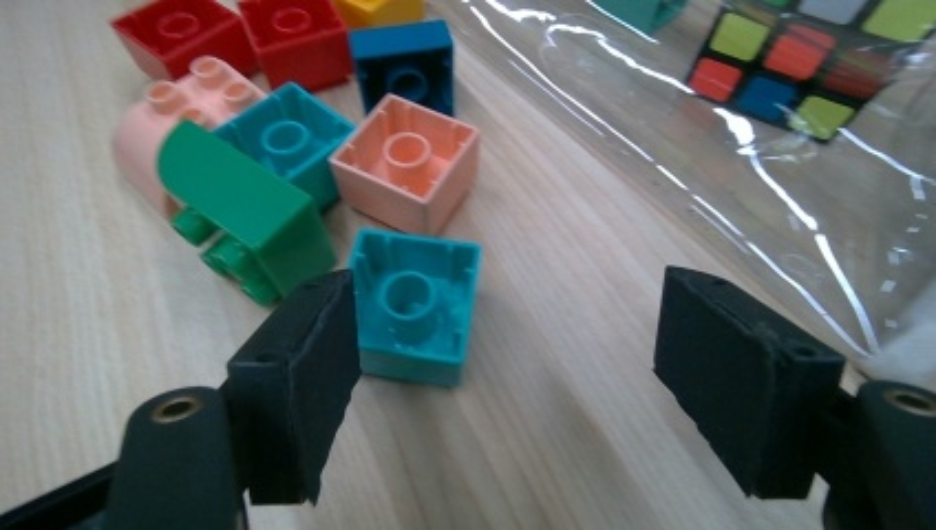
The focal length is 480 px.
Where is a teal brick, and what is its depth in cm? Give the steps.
Position in the image: (413, 301)
Edges: (399, 378), (419, 236)
Apparent size = sqrt((419 - 399)^2 + (378 - 236)^2) = 143 px
Actual size ≈ 3.6 cm
Distance from the camera = focal length * actual size / apparent size = 480 * 3.6 / 143 = 12.1 cm
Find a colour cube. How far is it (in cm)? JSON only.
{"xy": [798, 67], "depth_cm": 15.7}
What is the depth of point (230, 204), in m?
0.12
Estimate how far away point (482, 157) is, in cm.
16.7
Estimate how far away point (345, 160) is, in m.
0.14
